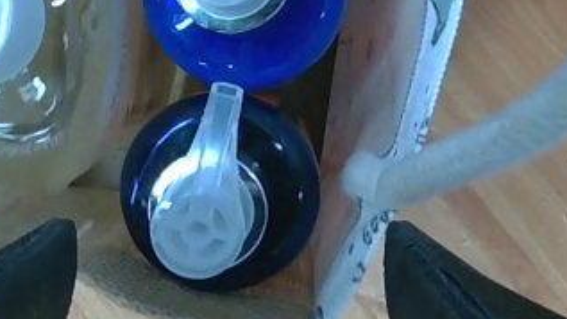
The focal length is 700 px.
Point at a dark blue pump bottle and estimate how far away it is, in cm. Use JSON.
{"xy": [219, 190], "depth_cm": 14.6}
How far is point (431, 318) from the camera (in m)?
0.109
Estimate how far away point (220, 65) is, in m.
0.181
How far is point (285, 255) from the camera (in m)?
0.187
